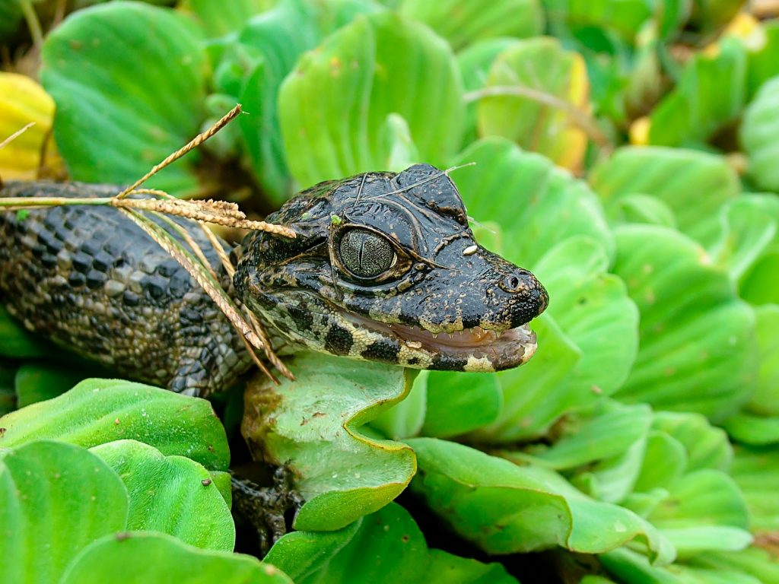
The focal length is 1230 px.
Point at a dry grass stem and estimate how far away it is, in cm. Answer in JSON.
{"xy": [204, 214], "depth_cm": 19.6}
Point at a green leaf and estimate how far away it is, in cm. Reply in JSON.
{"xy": [520, 506], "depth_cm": 21.8}
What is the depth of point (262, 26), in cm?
29.7
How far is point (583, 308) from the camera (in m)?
0.262
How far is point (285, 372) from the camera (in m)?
0.221
